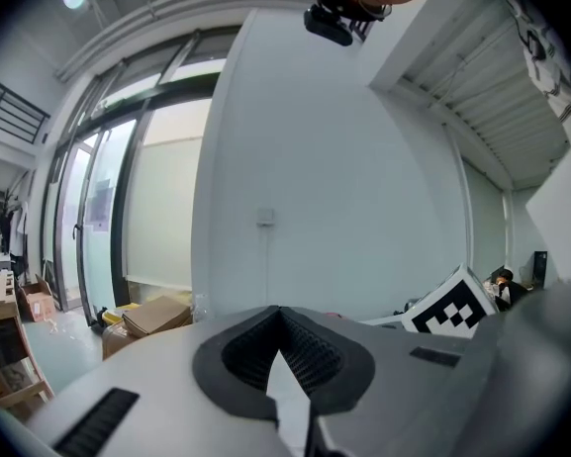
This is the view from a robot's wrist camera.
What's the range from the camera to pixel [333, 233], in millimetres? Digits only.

744

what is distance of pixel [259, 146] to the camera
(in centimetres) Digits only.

73.9

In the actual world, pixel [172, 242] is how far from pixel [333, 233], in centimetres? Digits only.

110.5

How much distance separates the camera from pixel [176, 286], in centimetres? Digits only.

92.3

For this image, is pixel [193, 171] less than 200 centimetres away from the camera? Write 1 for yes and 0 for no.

1

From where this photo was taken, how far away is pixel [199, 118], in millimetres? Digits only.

1052

